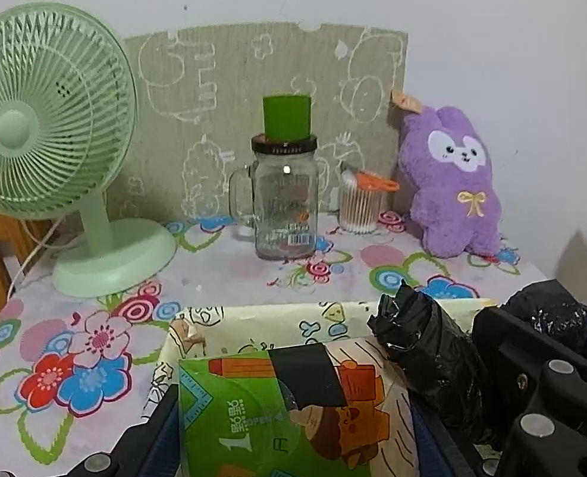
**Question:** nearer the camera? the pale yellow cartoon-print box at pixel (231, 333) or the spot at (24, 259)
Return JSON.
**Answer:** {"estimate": "pale yellow cartoon-print box at pixel (231, 333)"}

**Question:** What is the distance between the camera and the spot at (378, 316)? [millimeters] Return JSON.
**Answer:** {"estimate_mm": 104}

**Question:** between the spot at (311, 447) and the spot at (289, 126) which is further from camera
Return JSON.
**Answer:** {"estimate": "spot at (289, 126)"}

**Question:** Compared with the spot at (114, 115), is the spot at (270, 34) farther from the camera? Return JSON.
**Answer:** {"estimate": true}

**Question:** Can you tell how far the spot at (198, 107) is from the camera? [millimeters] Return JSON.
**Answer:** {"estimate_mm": 476}

